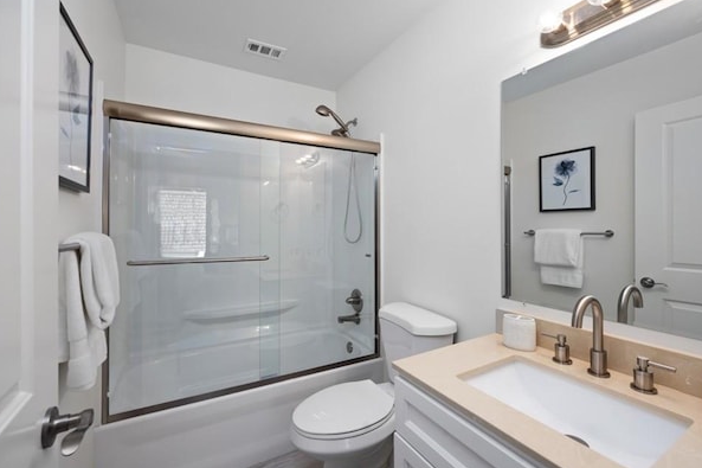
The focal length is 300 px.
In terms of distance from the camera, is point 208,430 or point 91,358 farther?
point 208,430

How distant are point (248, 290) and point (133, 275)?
0.64m

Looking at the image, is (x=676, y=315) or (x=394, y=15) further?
(x=394, y=15)

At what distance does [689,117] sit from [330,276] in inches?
74.4

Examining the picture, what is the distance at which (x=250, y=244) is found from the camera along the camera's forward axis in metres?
2.00

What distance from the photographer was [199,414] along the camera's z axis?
149 cm

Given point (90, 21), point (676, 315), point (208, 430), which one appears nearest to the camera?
point (676, 315)

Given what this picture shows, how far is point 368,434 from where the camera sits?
3.89 ft

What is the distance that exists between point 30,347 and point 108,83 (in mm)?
1547

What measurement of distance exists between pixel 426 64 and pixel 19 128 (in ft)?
5.49

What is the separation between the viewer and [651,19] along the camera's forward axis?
88 centimetres

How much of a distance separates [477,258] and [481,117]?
63 cm

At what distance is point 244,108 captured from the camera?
7.44 feet

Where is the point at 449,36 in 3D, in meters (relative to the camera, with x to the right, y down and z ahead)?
(0.49, -0.97, 1.50)

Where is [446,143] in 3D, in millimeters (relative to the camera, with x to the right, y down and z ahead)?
(478, -445, 1502)

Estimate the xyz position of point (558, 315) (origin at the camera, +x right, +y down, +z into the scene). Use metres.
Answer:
(0.75, 0.30, 1.08)

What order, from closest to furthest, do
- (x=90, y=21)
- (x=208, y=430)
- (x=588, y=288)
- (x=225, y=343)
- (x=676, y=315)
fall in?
(x=676, y=315) → (x=588, y=288) → (x=90, y=21) → (x=208, y=430) → (x=225, y=343)

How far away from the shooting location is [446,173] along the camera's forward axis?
150 centimetres

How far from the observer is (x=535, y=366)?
3.14 ft

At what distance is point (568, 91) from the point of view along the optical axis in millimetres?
1069

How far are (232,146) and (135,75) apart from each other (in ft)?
2.65

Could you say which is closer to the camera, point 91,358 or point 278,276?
point 91,358

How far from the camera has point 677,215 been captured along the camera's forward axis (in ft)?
2.70
